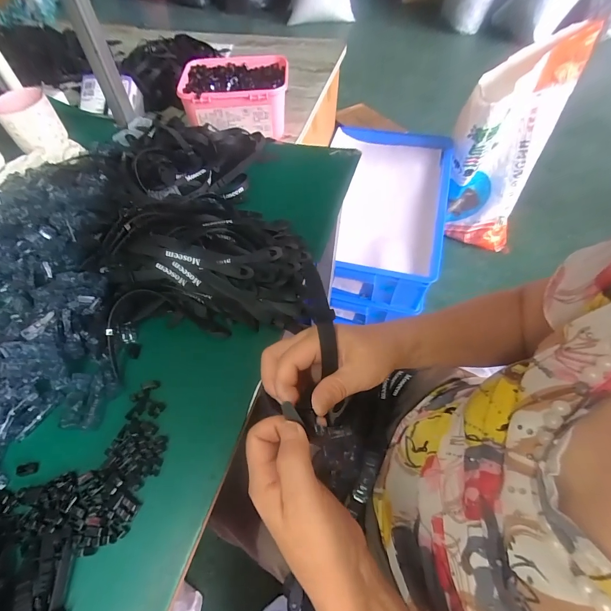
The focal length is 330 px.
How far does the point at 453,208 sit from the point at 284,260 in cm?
122.7

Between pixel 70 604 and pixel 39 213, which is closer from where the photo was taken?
pixel 70 604

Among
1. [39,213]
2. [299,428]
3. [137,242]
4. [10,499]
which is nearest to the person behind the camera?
[299,428]

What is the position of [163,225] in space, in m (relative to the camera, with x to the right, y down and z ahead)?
(-0.178, -0.097, 0.403)

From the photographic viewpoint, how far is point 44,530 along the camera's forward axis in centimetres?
25.8

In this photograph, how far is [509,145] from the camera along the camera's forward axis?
126.3 cm

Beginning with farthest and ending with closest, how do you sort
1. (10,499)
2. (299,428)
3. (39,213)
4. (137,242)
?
(39,213), (137,242), (10,499), (299,428)

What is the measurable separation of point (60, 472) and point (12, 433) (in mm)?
71

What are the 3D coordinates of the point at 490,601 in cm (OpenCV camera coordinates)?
(12.2, 19.8, 21.4)

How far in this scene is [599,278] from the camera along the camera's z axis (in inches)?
9.62

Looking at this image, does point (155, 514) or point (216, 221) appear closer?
point (155, 514)

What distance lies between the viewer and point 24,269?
417mm

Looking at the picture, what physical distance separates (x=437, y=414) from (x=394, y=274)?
1.727 feet

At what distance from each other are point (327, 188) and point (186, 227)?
9.54 inches

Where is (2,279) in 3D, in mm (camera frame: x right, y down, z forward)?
(-408, -34, 412)

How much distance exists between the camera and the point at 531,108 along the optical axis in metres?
1.17

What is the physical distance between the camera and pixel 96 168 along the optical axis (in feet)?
1.66

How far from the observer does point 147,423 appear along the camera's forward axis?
322 millimetres

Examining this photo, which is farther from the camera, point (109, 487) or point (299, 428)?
point (109, 487)

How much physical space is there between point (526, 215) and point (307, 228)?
4.843 feet

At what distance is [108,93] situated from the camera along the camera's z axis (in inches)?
25.95

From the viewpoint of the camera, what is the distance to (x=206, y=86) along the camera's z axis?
742 mm

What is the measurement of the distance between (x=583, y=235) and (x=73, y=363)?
190.3 centimetres
